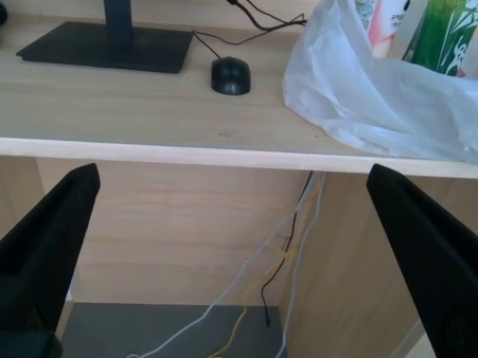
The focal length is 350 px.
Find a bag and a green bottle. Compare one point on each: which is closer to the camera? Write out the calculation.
Bag: pixel (403, 111), depth ≈ 31.0 cm
Green bottle: pixel (455, 11), depth ≈ 37.5 cm
Depths: 31.0 < 37.5
Closer to the camera: bag
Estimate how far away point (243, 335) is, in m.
1.154
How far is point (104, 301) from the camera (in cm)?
125.0
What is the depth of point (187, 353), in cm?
111.5
